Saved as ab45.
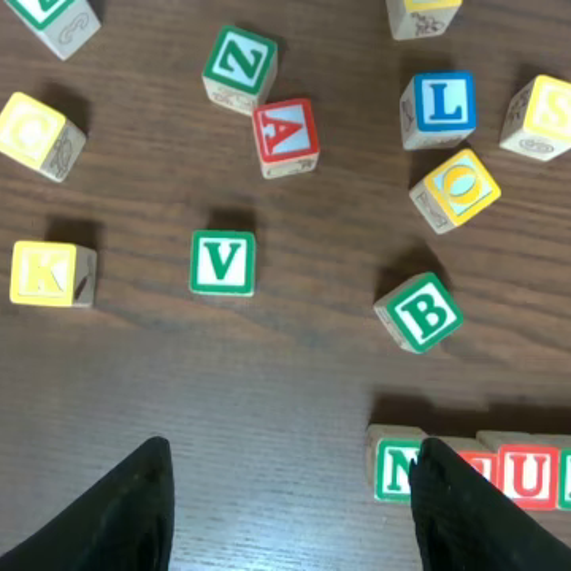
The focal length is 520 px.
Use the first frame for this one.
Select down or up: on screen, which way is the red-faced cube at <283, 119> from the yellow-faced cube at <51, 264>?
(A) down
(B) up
B
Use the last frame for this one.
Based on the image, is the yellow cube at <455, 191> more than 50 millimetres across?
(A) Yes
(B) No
B
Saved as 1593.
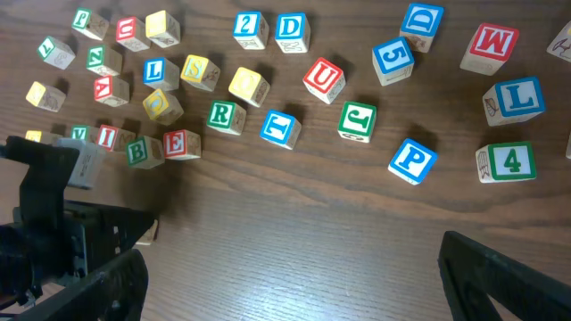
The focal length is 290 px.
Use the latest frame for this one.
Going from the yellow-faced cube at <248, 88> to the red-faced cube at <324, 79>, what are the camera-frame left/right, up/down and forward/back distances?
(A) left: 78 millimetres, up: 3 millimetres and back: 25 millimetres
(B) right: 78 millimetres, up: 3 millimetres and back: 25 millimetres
B
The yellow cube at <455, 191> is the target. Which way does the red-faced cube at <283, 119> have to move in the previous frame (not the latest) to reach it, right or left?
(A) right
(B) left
A
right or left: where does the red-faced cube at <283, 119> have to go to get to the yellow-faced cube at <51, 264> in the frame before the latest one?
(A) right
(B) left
B
